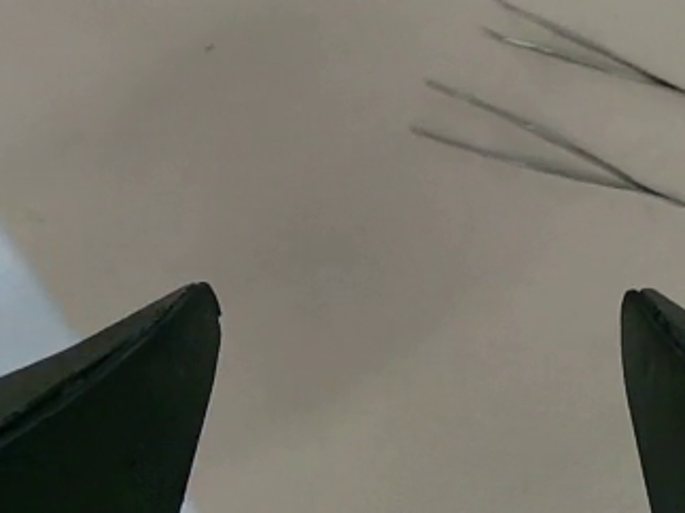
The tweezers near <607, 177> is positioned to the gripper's right.
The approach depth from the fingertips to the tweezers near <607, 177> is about 16.8 cm.
